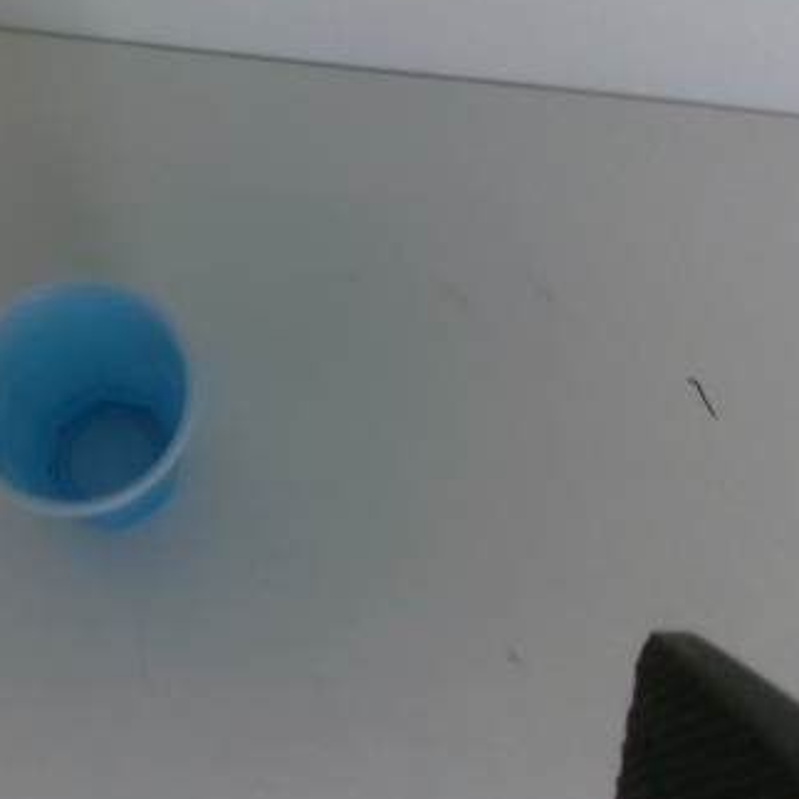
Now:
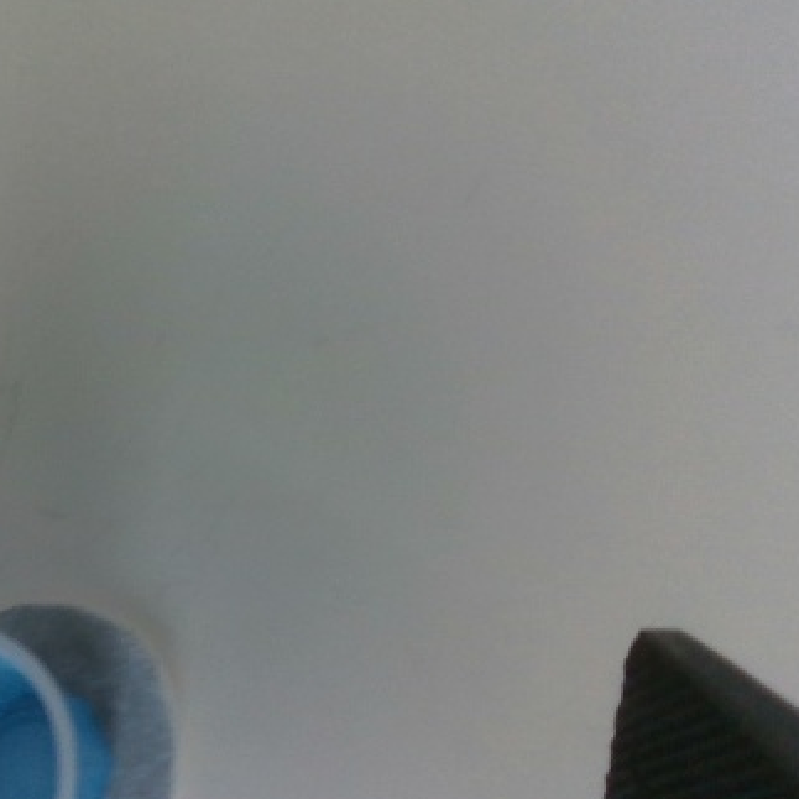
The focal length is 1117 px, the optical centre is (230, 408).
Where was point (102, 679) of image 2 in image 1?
out of view
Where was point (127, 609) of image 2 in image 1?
out of view
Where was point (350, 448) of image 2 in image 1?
out of view
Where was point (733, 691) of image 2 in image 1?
on the gripper
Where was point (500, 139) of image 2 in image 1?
out of view
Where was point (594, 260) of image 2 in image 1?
out of view
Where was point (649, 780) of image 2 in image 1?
on the gripper
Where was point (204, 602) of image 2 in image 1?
out of view
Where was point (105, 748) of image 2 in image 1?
out of view
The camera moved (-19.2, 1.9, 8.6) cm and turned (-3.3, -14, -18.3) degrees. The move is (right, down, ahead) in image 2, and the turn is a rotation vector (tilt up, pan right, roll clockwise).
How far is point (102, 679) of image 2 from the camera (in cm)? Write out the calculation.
Same point in image 1: out of view, so can't triangulate
Depth ≈ 33.0 cm
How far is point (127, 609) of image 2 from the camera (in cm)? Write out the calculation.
Same point in image 1: out of view, so can't triangulate
Depth ≈ 34.2 cm
